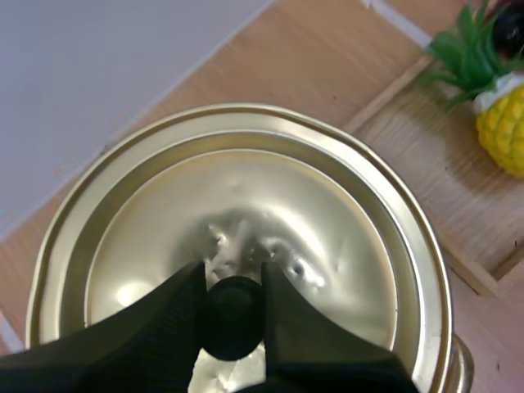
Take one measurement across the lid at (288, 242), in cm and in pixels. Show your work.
Real span ≈ 16.0 cm
Edge pixels: (57, 215), (441, 260)
Span in the image = sqrt((441 - 57)^2 + (260 - 215)^2) = 387 px
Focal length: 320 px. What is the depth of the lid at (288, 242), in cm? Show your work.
Distance from the camera = focal length * real span / span in the image = 320 * 16.0 / 387 = 13.2 cm
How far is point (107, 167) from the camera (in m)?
0.138
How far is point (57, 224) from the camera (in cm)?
13.5
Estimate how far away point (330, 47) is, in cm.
29.4
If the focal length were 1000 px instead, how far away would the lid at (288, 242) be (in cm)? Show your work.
Distance from the camera = focal length * real span / span in the image = 1000 * 16.0 / 387 = 41.3 cm
